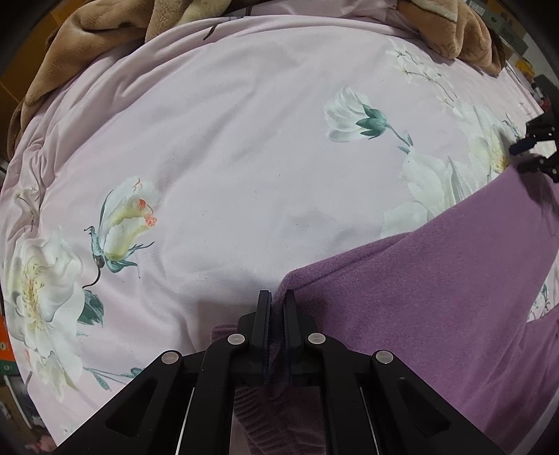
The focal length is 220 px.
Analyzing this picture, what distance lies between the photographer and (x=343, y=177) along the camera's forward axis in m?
0.147

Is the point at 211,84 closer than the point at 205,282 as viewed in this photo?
No

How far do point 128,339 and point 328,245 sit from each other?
6.13 inches

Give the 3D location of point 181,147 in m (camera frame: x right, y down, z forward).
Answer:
(-0.081, -0.077, 0.155)

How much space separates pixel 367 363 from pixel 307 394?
6.2 cm

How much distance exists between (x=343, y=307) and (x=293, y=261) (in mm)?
42

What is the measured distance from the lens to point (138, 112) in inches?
6.52

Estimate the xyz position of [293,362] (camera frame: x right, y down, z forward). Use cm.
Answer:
(0.5, 4.4, 6.9)

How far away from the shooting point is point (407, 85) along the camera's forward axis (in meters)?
0.163

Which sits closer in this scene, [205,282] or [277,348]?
[277,348]

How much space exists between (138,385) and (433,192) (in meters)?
0.211

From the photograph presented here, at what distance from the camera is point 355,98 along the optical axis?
0.161 meters

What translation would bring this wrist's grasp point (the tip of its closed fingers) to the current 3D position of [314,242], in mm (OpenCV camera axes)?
(23, -33, 7)

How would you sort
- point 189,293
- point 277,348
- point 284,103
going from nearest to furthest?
1. point 277,348
2. point 189,293
3. point 284,103

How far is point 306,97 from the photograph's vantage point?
16.2 centimetres

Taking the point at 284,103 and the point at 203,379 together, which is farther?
the point at 284,103

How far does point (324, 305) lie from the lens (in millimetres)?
117

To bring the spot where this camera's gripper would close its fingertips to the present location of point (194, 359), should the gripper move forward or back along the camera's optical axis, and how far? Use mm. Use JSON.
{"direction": "back", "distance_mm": 62}

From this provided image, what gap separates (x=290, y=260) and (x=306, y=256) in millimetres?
11

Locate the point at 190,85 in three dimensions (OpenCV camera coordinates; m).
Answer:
(-0.088, -0.153, 0.163)

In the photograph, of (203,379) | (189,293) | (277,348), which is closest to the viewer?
(203,379)

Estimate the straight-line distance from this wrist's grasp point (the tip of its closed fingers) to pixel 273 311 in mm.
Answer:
15

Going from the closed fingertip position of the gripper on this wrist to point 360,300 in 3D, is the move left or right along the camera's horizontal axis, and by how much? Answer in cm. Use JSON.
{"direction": "right", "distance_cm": 4.8}

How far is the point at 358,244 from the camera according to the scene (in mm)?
136

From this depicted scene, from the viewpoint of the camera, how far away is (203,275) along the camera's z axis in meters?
0.134

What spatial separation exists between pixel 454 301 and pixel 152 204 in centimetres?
23.5

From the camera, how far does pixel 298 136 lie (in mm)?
156
